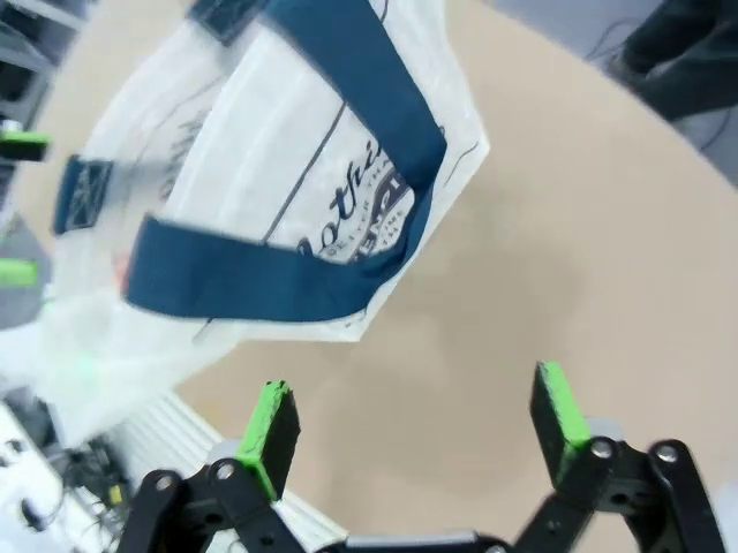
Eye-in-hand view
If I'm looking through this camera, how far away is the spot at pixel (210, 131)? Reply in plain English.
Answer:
13.4 cm or so.
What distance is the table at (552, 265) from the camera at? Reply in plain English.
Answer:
38.0 cm or so.
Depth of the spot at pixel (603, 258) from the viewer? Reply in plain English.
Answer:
Its depth is about 36.8 cm.
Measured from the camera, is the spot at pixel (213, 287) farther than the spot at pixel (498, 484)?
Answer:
no
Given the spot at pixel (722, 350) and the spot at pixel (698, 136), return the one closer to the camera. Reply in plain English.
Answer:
The spot at pixel (722, 350) is nearer the lens.
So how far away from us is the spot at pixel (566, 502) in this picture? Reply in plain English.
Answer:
That's 7.3 cm.
